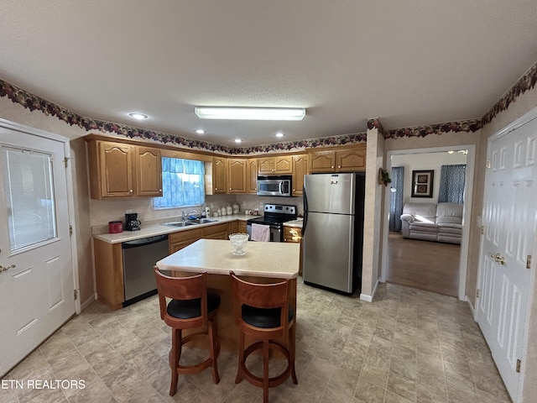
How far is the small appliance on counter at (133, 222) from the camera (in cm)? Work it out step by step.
Edges: (132, 212), (132, 231)
Real span ≈ 26.4 cm
Span in the image = 231 - 212 = 19 px
Focal length ≈ 230 px
Depth = focal length · real span / span in the image = 230 · 26.4 / 19 = 319.6 cm
